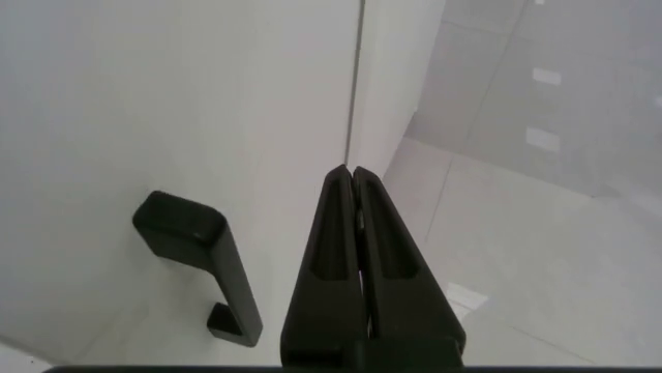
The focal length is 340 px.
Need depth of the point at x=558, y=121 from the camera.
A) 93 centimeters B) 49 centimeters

A

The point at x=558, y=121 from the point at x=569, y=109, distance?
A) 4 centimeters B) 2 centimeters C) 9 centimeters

A

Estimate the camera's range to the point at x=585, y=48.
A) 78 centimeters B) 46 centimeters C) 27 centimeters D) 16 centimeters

A

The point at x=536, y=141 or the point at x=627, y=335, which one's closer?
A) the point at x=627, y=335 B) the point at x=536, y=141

A

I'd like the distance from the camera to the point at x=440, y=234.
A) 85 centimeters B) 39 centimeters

A

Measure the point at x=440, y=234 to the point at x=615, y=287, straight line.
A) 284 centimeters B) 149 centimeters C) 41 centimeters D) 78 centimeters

C

